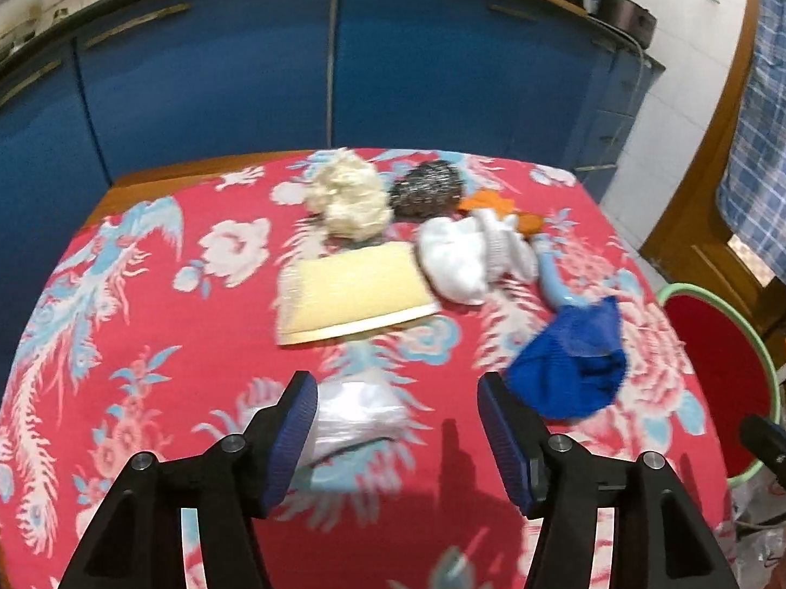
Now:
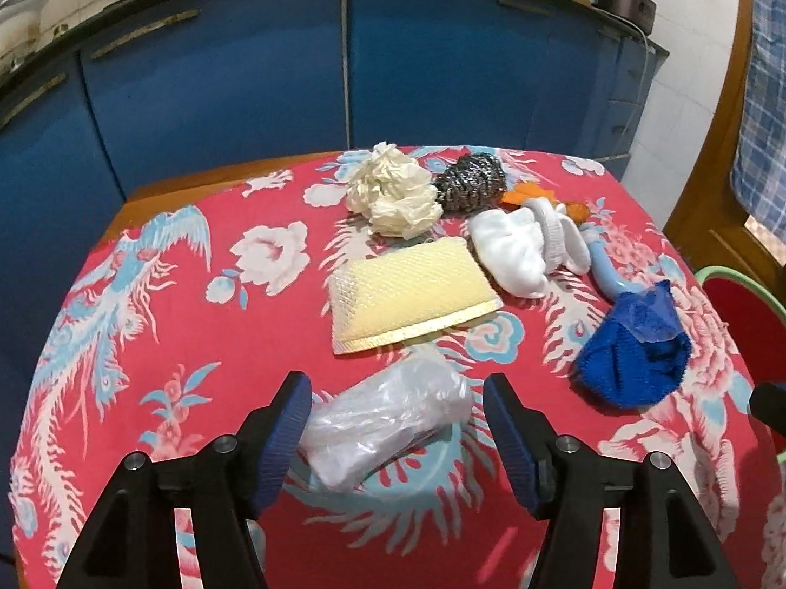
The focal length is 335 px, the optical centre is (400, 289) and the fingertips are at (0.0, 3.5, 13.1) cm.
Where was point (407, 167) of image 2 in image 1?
[360, 173]
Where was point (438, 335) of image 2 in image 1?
[374, 334]
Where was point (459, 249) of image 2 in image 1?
[404, 254]
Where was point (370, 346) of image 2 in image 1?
[309, 339]
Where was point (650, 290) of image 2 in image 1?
[594, 305]
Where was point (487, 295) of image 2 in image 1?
[424, 299]
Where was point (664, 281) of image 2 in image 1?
[611, 297]
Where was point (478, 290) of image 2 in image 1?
[416, 294]
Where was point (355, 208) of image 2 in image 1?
[314, 209]
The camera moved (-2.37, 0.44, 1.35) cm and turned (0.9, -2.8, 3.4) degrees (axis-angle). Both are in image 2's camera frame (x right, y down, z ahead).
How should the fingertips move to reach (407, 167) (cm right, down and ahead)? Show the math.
In image 1: (360, 173)
Lens distortion: small
Without the rotation = (360, 173) rotated by (-0.9, 2.8, -3.4) degrees = (370, 181)
Shift in x = 370 - 407 = -37 px
Pixels from centre = 370 - 400 = -30 px
Depth = (focal length × move right - pixels from centre × move ahead) / shift = (335 × (-2.37) - (-30) × 1.35) / (-37) = (-793.95 - (-40.5)) / (-37) = -753.45 / (-37) = 20.4 cm
Right of the camera ≈ 0.5 cm
Down from the camera ≈ -7.9 cm
From the fingertips = (right, down, depth) - fingertips = (0.5, -7.9, 20.4) - (0.0, 3.5, 13.1) = (0.5, -11.4, 7.3) cm
Between the fingers? no
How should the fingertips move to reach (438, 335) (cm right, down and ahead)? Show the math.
In image 1: (374, 334)
Lens distortion: small
Without the rotation = (374, 334) rotated by (-0.9, 2.8, -3.4) degrees = (393, 340)
Shift in x = 393 - 438 = -45 px
Pixels from centre = 393 - 400 = -7 px
Depth = (focal length × move right - pixels from centre × move ahead) / shift = (335 × (-2.37) - (-7) × 1.35) / (-45) = (-793.95 - (-9.45)) / (-45) = -784.5 / (-45) = 17.4 cm
Right of the camera = (x - centre x) × depth / focal length = (438 - 400) × 17.4 / 335 = 2.0 cm
Down from the camera = (y - centre y) × depth / focal length = (335 - 289) × 17.4 / 335 = 2.4 cm
From the fingertips = (right, down, depth) - fingertips = (2.0, 2.4, 17.4) - (0.0, 3.5, 13.1) = (2.0, -1.1, 4.3) cm
Between the fingers? no
